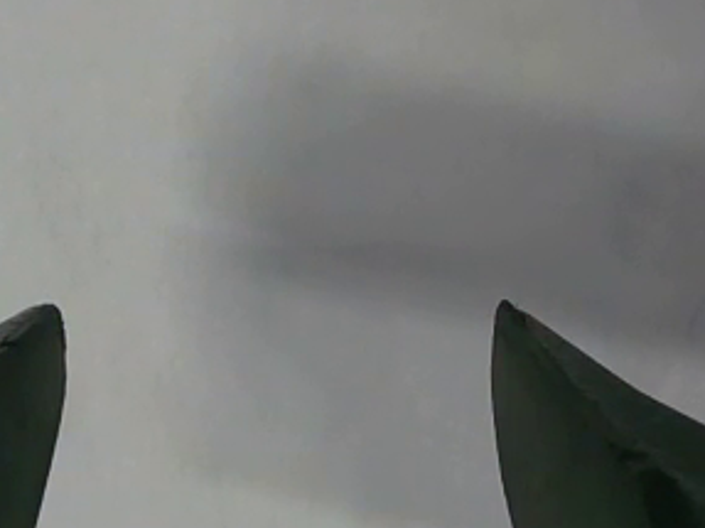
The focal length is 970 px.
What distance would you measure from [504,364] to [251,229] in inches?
2.55

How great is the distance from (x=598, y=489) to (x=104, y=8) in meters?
0.121

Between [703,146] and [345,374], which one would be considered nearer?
[703,146]

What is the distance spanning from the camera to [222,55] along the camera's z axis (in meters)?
0.170

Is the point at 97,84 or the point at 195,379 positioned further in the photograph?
the point at 195,379

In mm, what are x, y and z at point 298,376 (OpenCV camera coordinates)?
(-11, 23, 196)

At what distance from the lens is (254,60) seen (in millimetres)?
170

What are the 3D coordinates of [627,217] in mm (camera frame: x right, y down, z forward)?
(49, -9, 175)

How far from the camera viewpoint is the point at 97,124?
178 mm

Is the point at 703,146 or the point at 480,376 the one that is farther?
the point at 480,376

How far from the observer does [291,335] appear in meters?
0.193

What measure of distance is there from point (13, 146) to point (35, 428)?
0.070 meters

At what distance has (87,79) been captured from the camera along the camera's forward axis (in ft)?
0.572

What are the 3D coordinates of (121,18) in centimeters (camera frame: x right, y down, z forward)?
(-4.1, -4.4, 16.9)

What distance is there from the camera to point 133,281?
191mm

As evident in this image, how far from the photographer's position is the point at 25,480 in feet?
0.424

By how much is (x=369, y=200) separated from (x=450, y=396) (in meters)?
0.044

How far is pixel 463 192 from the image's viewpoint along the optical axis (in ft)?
0.579

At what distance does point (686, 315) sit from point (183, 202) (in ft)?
0.316

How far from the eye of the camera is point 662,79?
16.4cm

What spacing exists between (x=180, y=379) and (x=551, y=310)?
7.6cm
